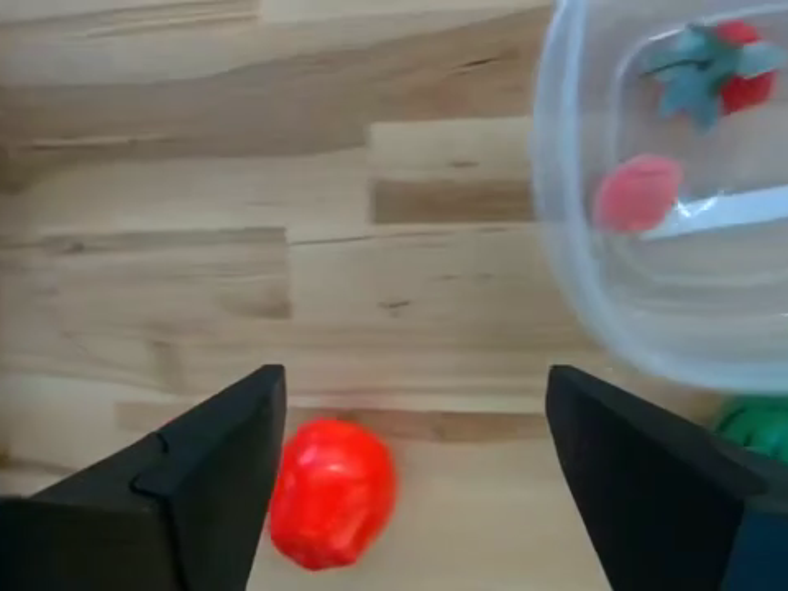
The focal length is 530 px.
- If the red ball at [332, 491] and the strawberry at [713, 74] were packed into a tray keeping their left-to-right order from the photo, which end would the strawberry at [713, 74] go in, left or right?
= right
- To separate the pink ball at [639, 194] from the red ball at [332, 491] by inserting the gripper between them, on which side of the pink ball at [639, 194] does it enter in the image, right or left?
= left
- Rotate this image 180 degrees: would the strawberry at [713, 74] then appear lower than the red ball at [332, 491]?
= yes
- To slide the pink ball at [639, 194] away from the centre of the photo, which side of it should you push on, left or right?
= left
